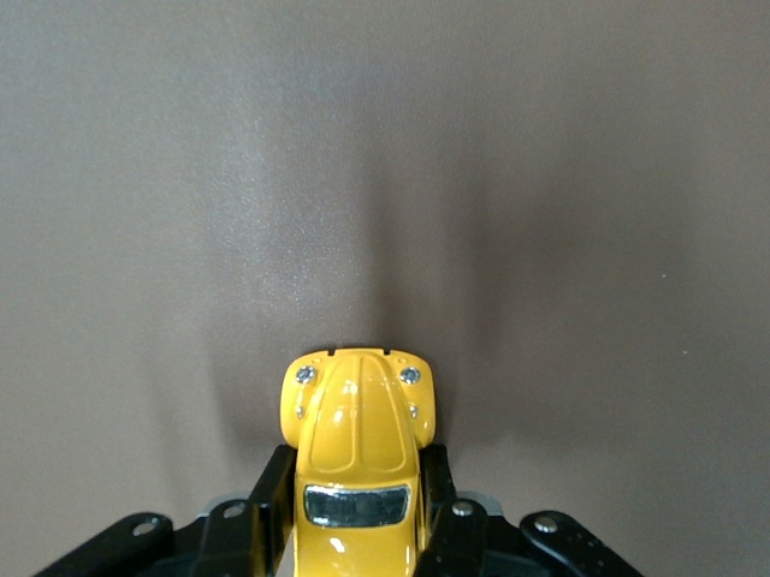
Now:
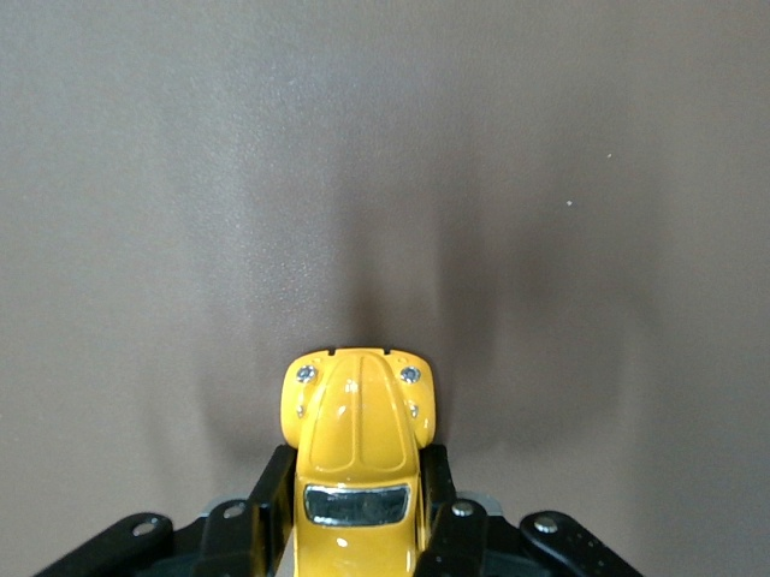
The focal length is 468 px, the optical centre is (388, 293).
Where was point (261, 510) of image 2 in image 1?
on the gripper
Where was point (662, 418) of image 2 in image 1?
out of view
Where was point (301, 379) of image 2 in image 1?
moved
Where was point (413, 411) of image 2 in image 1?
moved
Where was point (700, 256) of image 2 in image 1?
out of view
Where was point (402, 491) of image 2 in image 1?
moved
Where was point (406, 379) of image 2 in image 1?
moved
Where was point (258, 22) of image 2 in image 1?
out of view
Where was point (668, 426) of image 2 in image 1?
out of view
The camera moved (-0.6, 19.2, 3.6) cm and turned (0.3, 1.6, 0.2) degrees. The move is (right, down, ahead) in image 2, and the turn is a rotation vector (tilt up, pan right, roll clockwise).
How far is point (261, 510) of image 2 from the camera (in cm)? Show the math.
Same point in image 1: it moves with the camera, so can't triangulate
Estimated depth ≈ 12.1 cm
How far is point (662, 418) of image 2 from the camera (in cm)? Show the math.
Same point in image 1: out of view, so can't triangulate
Estimated depth ≈ 16.2 cm
